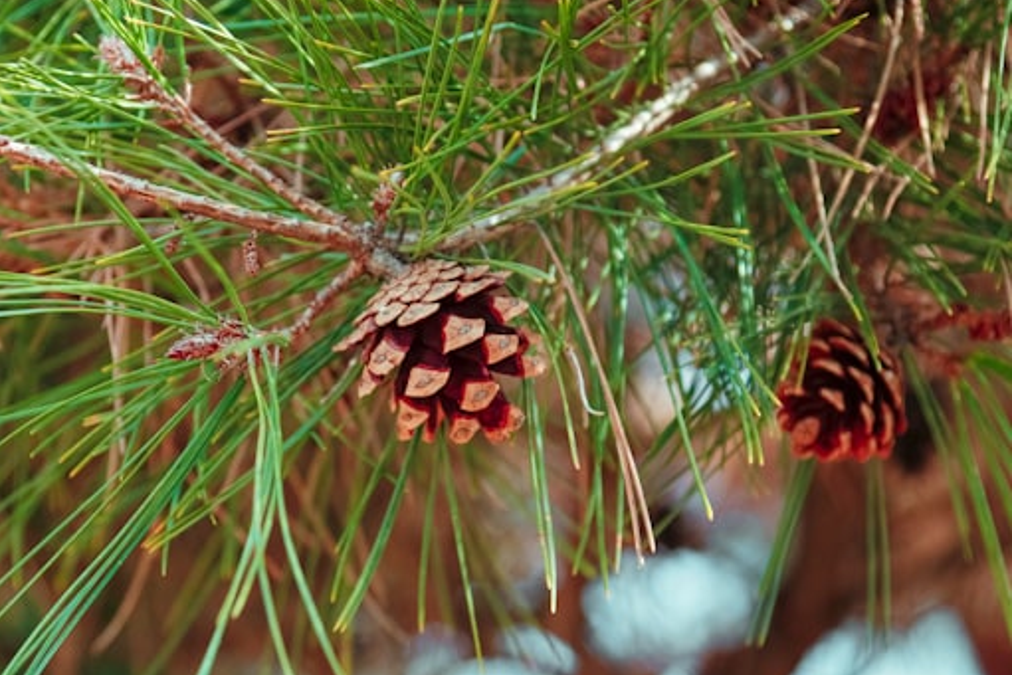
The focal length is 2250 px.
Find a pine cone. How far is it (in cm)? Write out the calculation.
Pixel: (446, 349)
Opposite edges: (401, 278), (500, 440)
Apparent size = √((500 − 401)² + (440 − 278)²) = 190 px
True size ≈ 5.5 cm
Depth = focal length × true size ÷ apparent size = 2250 × 5.5 ÷ 190 = 65.1 cm
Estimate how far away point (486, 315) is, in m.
0.66
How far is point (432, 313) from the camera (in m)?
0.65
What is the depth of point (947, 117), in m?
0.82
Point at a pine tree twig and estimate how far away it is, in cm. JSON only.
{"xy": [78, 169], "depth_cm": 60.9}
